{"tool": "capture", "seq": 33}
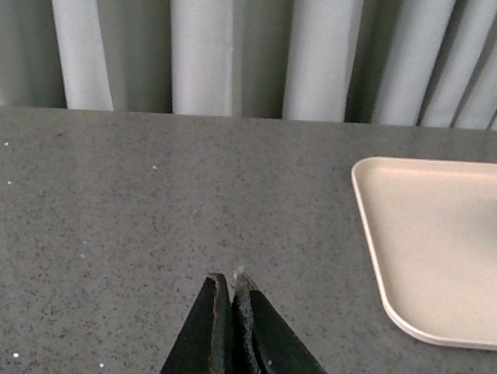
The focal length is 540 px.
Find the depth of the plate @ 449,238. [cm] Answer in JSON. {"estimate_cm": 47.8}
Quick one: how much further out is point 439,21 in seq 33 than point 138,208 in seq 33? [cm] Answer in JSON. {"estimate_cm": 8.2}
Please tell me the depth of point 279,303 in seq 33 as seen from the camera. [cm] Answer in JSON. {"estimate_cm": 39.7}
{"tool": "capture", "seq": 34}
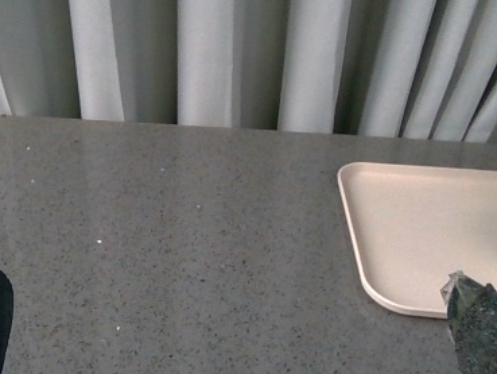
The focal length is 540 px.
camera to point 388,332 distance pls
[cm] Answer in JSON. {"estimate_cm": 41.8}
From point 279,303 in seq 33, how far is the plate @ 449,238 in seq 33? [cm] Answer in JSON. {"estimate_cm": 17.1}
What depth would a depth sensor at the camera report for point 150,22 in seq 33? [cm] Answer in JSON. {"estimate_cm": 59.5}
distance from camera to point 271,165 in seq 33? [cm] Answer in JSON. {"estimate_cm": 55.1}
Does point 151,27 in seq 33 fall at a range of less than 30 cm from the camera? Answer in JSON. {"estimate": false}
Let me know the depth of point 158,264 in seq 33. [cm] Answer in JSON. {"estimate_cm": 41.8}
